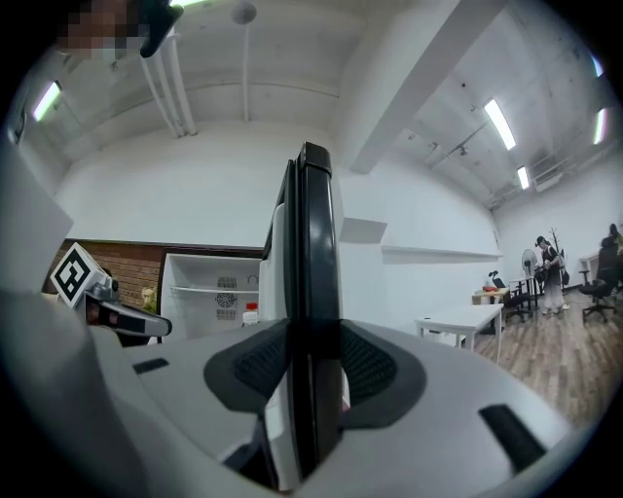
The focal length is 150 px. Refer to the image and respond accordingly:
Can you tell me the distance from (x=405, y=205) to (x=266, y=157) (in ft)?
5.391

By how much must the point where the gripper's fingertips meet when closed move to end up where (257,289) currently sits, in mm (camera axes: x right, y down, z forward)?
(-272, 146, 558)

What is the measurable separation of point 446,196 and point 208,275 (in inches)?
128.12

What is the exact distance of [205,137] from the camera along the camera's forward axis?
123.9 centimetres

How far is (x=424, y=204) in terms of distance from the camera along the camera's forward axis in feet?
5.529

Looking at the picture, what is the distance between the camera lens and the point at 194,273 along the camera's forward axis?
1.834 feet

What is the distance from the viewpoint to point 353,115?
3.579 feet

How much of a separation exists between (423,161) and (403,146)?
1.860 ft

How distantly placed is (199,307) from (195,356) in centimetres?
73.7

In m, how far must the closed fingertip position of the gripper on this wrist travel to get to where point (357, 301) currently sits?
1.101

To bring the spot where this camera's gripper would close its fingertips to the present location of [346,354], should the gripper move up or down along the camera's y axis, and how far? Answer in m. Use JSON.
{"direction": "down", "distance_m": 0.023}

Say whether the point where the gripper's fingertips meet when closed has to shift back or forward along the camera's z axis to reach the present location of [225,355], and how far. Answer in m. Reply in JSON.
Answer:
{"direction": "back", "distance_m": 0.055}

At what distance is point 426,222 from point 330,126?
1.787 meters

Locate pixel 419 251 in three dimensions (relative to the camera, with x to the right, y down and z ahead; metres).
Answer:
(1.178, 0.039, 1.477)

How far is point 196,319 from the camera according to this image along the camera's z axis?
528 mm

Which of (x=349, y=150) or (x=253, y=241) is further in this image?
(x=349, y=150)

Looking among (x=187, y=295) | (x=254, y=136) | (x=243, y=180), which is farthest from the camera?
(x=254, y=136)

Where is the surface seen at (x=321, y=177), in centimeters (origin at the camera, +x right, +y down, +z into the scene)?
(0.5, -6.0, 11.7)

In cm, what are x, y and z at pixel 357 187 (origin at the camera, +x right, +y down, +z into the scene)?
(36.8, -53.3, 120.8)

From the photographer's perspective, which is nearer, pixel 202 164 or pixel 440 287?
pixel 202 164

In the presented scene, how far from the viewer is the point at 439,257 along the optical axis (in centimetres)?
159.1

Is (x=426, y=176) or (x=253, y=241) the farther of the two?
(x=426, y=176)

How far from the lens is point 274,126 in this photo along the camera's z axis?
4.994 ft

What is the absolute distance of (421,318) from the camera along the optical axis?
3.888ft

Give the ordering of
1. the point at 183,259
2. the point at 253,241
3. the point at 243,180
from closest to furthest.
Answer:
the point at 183,259 < the point at 253,241 < the point at 243,180

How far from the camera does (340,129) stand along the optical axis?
1.404 meters

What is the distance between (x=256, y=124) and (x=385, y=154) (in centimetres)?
177.7
